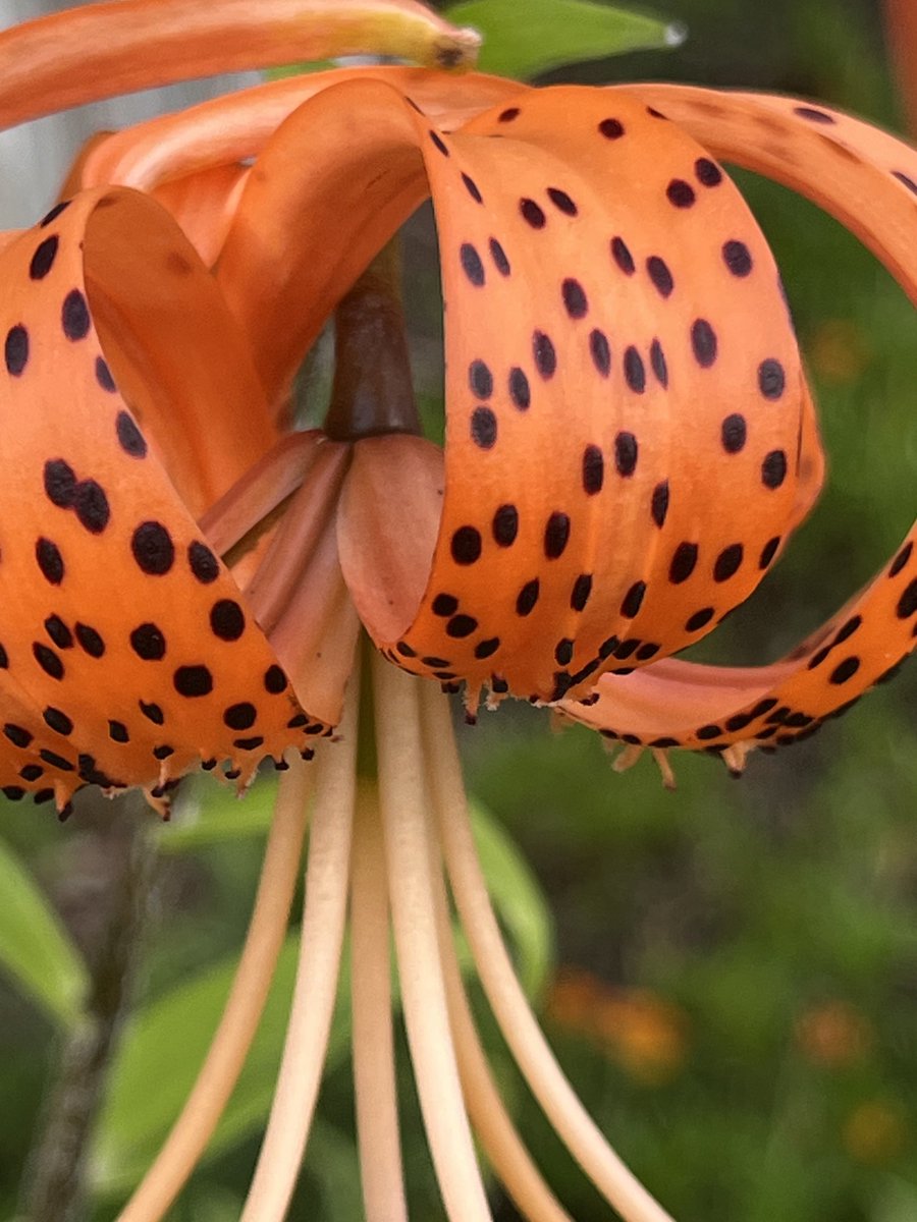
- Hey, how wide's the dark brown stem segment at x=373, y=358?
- About 0.5 centimeters.
